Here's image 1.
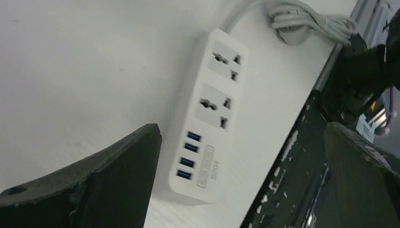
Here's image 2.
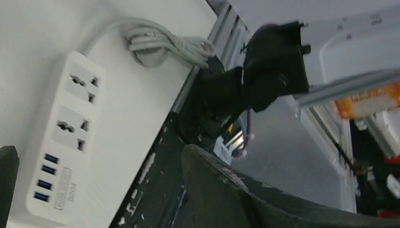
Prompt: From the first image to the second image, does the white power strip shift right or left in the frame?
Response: Left

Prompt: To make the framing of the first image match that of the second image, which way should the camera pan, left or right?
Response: Right

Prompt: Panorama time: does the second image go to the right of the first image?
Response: Yes

